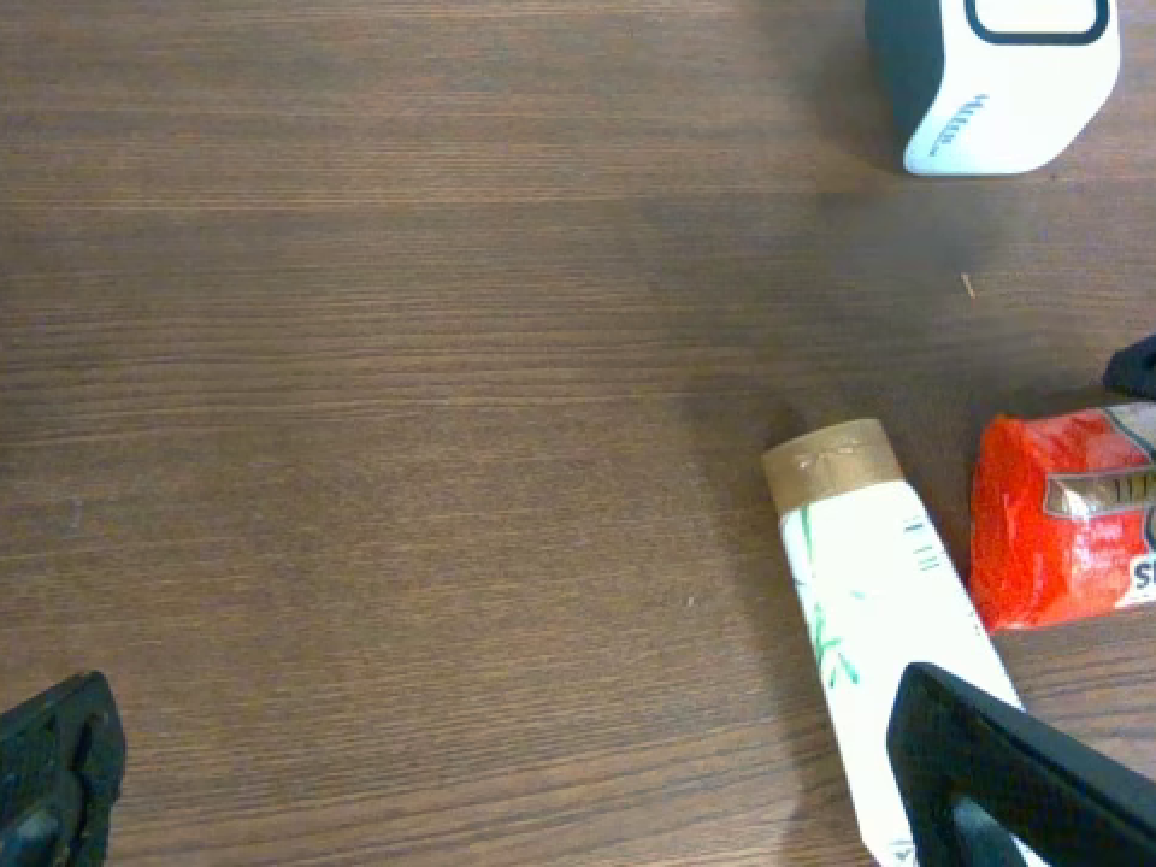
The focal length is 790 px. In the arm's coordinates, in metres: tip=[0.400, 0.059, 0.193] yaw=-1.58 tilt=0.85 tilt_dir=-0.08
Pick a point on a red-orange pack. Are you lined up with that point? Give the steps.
Red-orange pack: at (1116, 528)
Going straight down, the gripper lands at: (458, 740)
Gap right in the picture ≈ 0.226 m
Gap up in the picture ≈ 0.070 m
Picture right, in the arm's axes = (cos(yaw), sin(yaw)) = (cos(-1.58), sin(-1.58)) = (-0.009, -1.000)
Picture up, in the arm's axes = (-sin(yaw), cos(yaw)) = (1.000, -0.009)
Move = gap right × picture right + gap up × picture up = 0.226 × (-0.009, -1.000) + 0.070 × (1.000, -0.009) = (0.068, -0.227) m
Goal = tip + move = (0.400, 0.059) + (0.068, -0.227) = (0.468, -0.168) m
Distance to move = √(0.068² + (-0.227)²) = 0.237 m
Lined up (within 0.02 m)? 0.237 ≥ 0.02, so no
